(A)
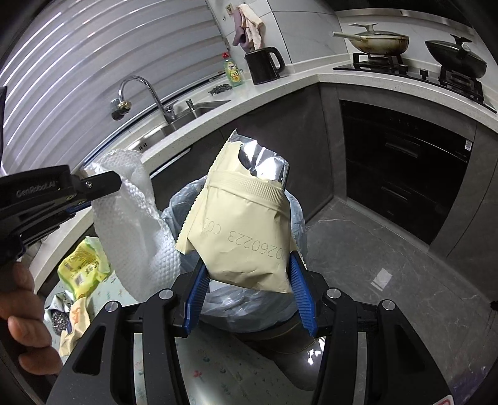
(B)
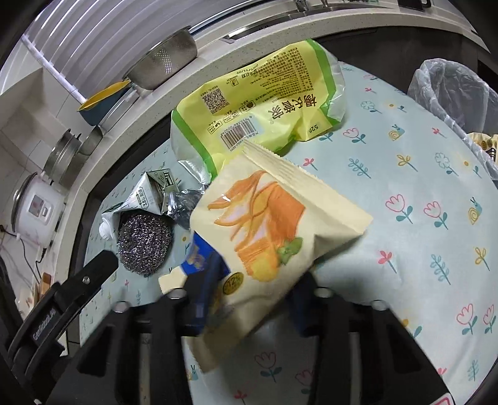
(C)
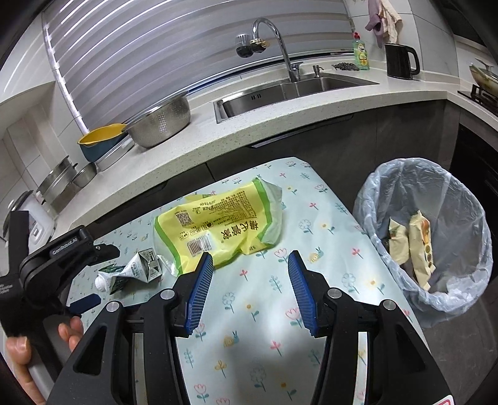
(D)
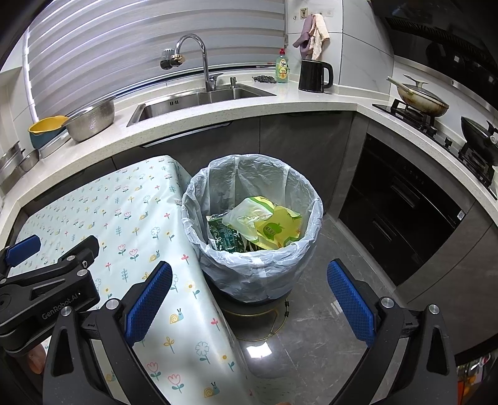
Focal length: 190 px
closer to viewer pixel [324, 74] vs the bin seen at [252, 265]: The bin seen at [252, 265]
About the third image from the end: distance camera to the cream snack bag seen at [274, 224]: 10.3 cm
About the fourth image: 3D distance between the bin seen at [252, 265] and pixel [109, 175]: 47.0 cm
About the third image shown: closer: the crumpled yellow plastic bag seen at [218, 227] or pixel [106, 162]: The crumpled yellow plastic bag seen at [218, 227]
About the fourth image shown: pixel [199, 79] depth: 87.4 cm
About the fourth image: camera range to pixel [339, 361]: 63.3 cm
